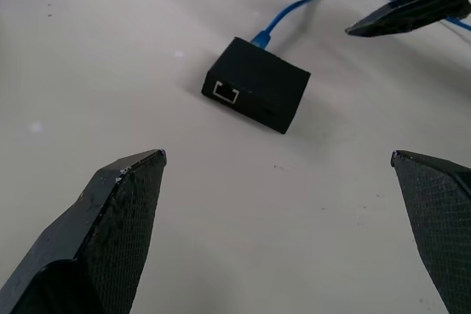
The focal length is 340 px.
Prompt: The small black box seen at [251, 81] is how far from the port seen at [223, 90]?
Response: about 0.017 m

